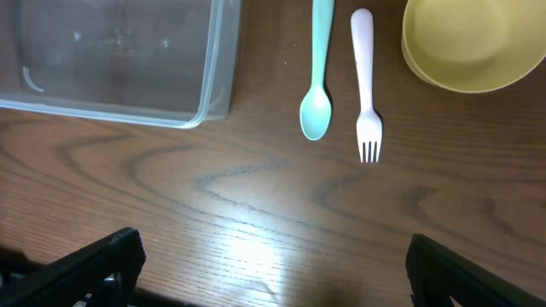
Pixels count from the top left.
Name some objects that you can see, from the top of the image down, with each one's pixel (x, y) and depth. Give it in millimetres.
- yellow bowl: [463, 46]; 273 mm
- clear plastic container: [171, 63]; 323 mm
- teal plastic spoon: [315, 111]; 297 mm
- white plastic fork: [368, 124]; 288 mm

